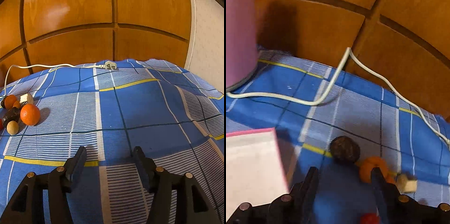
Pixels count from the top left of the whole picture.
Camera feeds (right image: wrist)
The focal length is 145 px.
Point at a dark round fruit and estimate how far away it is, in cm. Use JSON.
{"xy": [345, 149], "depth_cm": 19.7}
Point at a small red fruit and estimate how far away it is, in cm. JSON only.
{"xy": [369, 221], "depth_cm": 15.7}
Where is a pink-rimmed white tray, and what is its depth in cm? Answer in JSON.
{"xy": [228, 172], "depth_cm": 13.5}
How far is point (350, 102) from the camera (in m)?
0.278
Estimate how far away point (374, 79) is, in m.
0.344
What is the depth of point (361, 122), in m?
0.262
